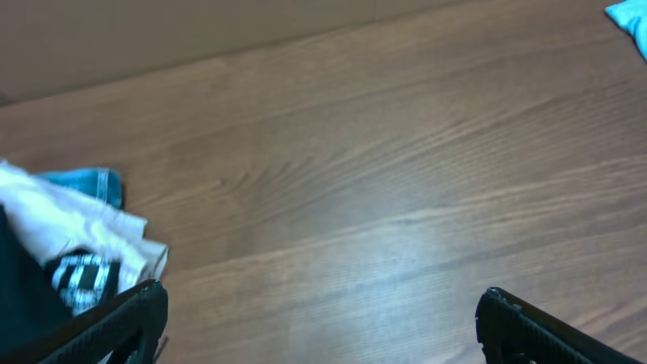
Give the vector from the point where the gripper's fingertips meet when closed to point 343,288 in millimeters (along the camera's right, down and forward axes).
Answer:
(23, 92, 296)

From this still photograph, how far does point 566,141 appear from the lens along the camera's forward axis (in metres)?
0.46

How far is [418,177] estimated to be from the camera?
1.483 feet

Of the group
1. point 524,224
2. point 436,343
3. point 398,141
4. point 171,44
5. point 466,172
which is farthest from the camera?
point 171,44

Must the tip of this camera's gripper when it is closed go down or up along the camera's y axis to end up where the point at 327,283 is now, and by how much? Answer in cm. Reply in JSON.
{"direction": "down", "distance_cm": 8.7}

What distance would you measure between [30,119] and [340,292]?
59.3 cm

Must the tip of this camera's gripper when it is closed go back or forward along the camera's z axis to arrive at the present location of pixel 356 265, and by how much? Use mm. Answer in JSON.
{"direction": "forward", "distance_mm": 307}

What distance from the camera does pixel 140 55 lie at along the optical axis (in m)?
0.56

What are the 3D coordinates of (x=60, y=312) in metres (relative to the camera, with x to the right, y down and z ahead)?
(-0.240, 0.118, 0.295)

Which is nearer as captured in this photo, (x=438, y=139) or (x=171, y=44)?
(x=438, y=139)

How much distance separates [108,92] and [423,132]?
0.54 metres

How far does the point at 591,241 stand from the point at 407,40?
1.343ft

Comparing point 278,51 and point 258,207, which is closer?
point 258,207

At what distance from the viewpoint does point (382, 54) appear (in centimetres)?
56.6

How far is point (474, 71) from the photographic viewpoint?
1.750 feet

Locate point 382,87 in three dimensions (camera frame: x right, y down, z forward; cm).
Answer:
(9.4, -15.4, 53.1)

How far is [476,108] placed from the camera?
19.63 inches

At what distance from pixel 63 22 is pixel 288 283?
50.2 cm

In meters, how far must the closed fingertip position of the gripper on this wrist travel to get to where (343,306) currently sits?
0.31

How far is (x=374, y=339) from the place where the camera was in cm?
36.4

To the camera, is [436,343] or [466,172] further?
[466,172]

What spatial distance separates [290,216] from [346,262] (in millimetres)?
95

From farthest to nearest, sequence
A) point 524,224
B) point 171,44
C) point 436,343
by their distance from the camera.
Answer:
point 171,44 → point 524,224 → point 436,343

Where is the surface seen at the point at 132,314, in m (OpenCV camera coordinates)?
(-0.046, 0.032, 0.079)

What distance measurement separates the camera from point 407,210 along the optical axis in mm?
431

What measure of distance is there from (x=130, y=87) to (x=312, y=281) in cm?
46.7

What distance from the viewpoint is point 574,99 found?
19.44 inches
